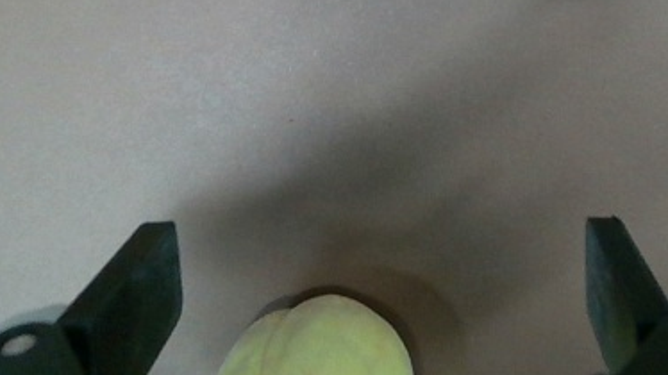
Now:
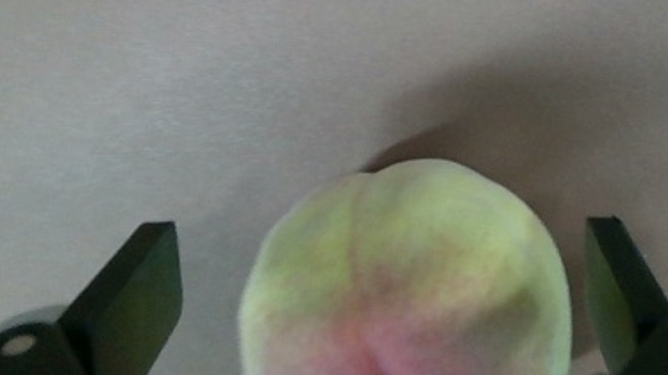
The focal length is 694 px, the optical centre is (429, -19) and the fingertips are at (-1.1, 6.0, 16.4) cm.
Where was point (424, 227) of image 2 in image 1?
[300, 369]
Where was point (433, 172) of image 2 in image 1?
[315, 318]
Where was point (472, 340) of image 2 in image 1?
out of view
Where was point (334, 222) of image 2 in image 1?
[252, 365]
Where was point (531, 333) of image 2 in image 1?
out of view
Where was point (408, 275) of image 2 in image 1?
out of view
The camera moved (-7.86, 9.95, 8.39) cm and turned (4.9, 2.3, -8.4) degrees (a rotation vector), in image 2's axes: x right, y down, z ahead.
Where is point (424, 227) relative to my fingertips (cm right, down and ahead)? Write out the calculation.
Match in image 1: (300, 369)
Lens distortion: small
With the camera's turn undone = (300, 369) rotated by (-4.9, -2.3, 8.4) degrees = (200, 428)
Parallax in x = 200 − 424 = -224 px
Pixels from centre = 200 − 429 = -229 px
Depth = (focal length × move right − pixels from centre × move ahead) ÷ parallax = (694 × (-7.86) − (-229) × 8.39) ÷ (-224) = (-5454.84 − (-1921.31)) ÷ (-224) = -3533.53 ÷ (-224) = 15.8 cm
Right of the camera = (x − centre x) × depth ÷ focal length = (424 − 429) × 15.8 ÷ 694 = -0.1 cm
Down from the camera = (y − centre y) × depth ÷ focal length = (227 − (-19)) × 15.8 ÷ 694 = 5.6 cm
From the fingertips = (right, down, depth) − fingertips = (-0.1, 5.6, 15.8) − (-1.1, 6.0, 16.4) = (1.0, -0.4, -0.6) cm
Between the fingers? yes
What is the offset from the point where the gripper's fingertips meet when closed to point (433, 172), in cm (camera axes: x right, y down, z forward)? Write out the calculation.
Match in image 1: (315, 318)
Lens distortion: small
With the camera's turn undone = (315, 318) rotated by (-4.9, -2.3, 8.4) degrees = (225, 374)
Parallax in x = 225 − 433 = -208 px
Pixels from centre = 225 − 429 = -204 px
Depth = (focal length × move right − pixels from centre × move ahead) ÷ parallax = (694 × (-7.86) − (-204) × 8.39) ÷ (-208) = (-5454.84 − (-1711.56)) ÷ (-208) = -3743.28 ÷ (-208) = 18.0 cm
Right of the camera = (x − centre x) × depth ÷ focal length = (433 − 429) × 18.0 ÷ 694 = 0.1 cm
Down from the camera = (y − centre y) × depth ÷ focal length = (172 − (-19)) × 18.0 ÷ 694 = 5.0 cm
From the fingertips = (right, down, depth) − fingertips = (0.1, 5.0, 18.0) − (-1.1, 6.0, 16.4) = (1.2, -1.0, 1.6) cm
Between the fingers? no
